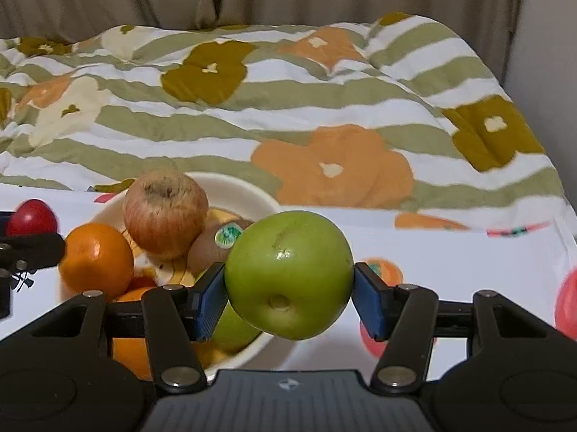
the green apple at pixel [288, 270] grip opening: 4.4 centimetres
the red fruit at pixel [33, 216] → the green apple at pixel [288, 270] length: 14.1 centimetres
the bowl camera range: 32.5 centimetres
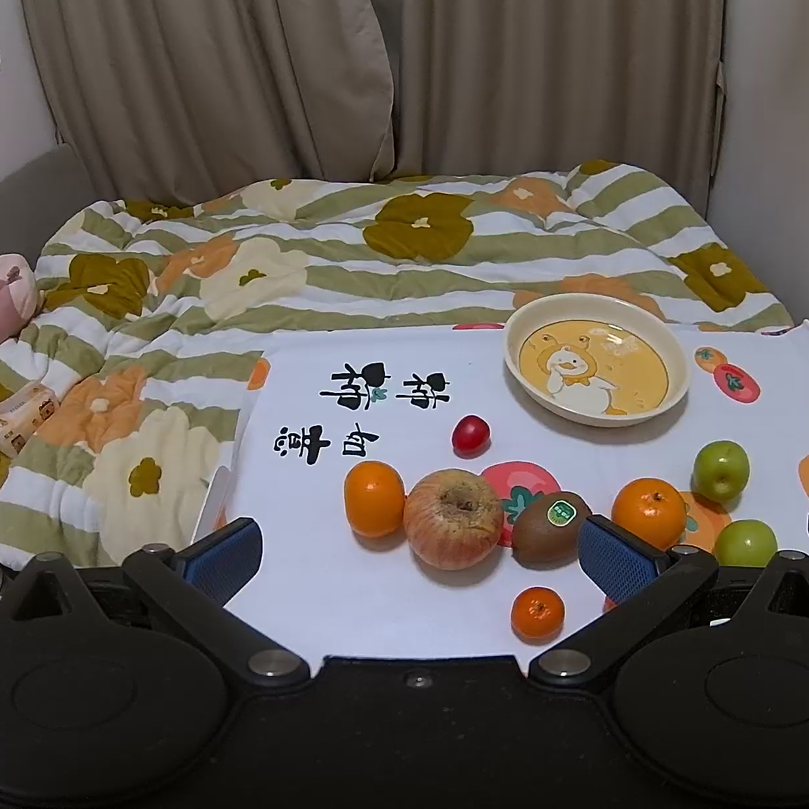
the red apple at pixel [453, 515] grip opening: 6.7 centimetres
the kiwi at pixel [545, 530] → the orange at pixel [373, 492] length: 12.7 centimetres
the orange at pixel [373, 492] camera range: 35.3 centimetres
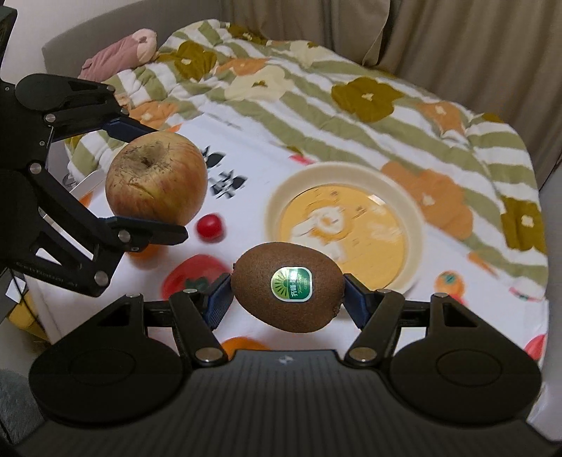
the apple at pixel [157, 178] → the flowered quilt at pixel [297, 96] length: 80.2 centimetres
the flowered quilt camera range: 82.7 centimetres
